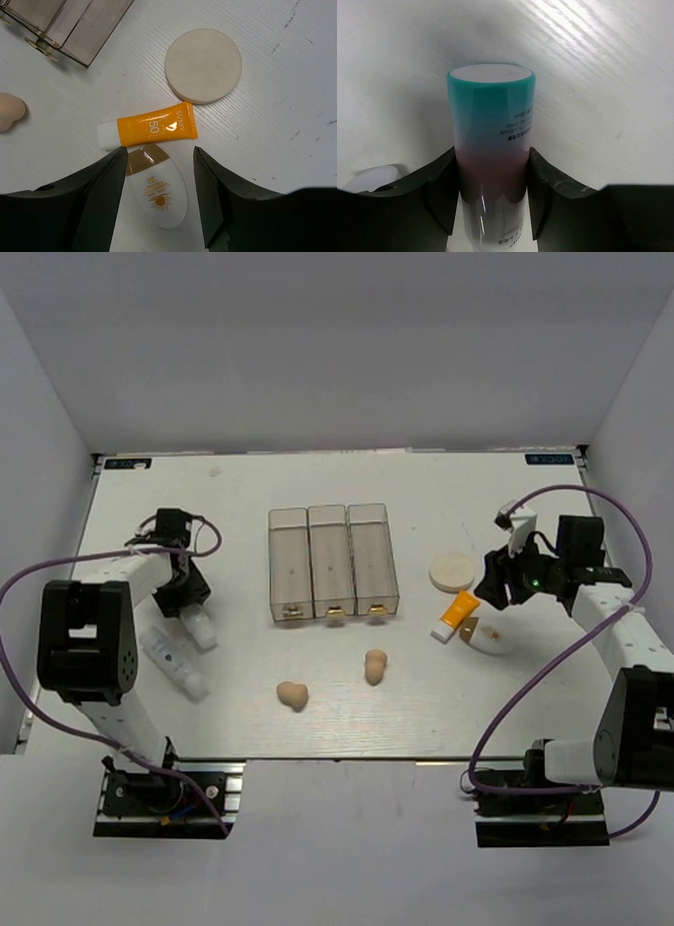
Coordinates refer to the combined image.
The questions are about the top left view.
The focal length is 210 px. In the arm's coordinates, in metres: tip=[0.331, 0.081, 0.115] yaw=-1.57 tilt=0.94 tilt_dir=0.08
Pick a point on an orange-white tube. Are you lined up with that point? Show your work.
Orange-white tube: at (152, 128)
Going straight down, the gripper lands at: (172, 147)
Error right in the image: about -0.021 m
Error up in the image: about 0.021 m
Image right, in the arm's axes = (cos(yaw), sin(yaw)) = (cos(-1.57), sin(-1.57)) = (0.001, -1.000)
Image up, in the arm's axes = (-sin(yaw), cos(yaw)) = (1.000, 0.001)
Move = error right * image right + error up * image up = -0.021 * (0.001, -1.000) + 0.021 * (1.000, 0.001) = (0.021, 0.021) m
Goal = tip + move = (0.331, 0.081) + (0.021, 0.021) = (0.352, 0.102) m
Length of the move = sqrt(0.021^2 + 0.021^2) = 0.030 m
Lined up (within 0.02 m)? 0.030 >= 0.02, so no
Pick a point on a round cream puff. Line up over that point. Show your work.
Round cream puff: at (203, 65)
Going straight down, the gripper lands at: (172, 147)
Error right in the image: about 0.036 m
Error up in the image: about 0.094 m
Image right, in the arm's axes = (cos(yaw), sin(yaw)) = (cos(-1.57), sin(-1.57)) = (0.001, -1.000)
Image up, in the arm's axes = (-sin(yaw), cos(yaw)) = (1.000, 0.001)
Move = error right * image right + error up * image up = 0.036 * (0.001, -1.000) + 0.094 * (1.000, 0.001) = (0.094, -0.036) m
Goal = tip + move = (0.331, 0.081) + (0.094, -0.036) = (0.425, 0.045) m
Length of the move = sqrt(0.094^2 + (-0.036)^2) = 0.101 m
Lined up to begin with (within 0.02 m)? 0.101 >= 0.02, so no
